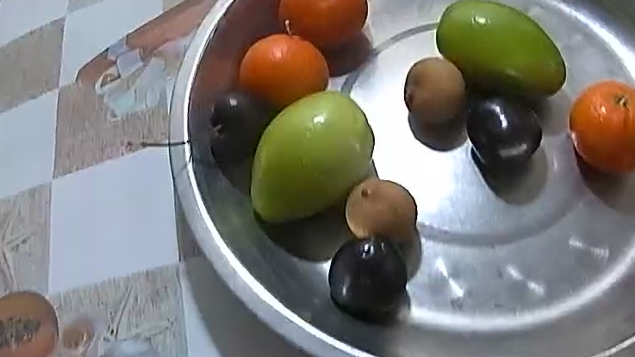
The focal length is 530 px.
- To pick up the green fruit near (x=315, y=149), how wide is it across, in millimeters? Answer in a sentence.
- A grasp on the green fruit near (x=315, y=149) requires a jaw opening of about 48 mm.
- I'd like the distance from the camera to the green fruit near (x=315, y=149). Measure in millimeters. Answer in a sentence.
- The picture puts the green fruit near (x=315, y=149) at a depth of 183 mm.
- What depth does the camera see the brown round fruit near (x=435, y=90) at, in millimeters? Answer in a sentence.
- The distance from the camera to the brown round fruit near (x=435, y=90) is 196 mm.
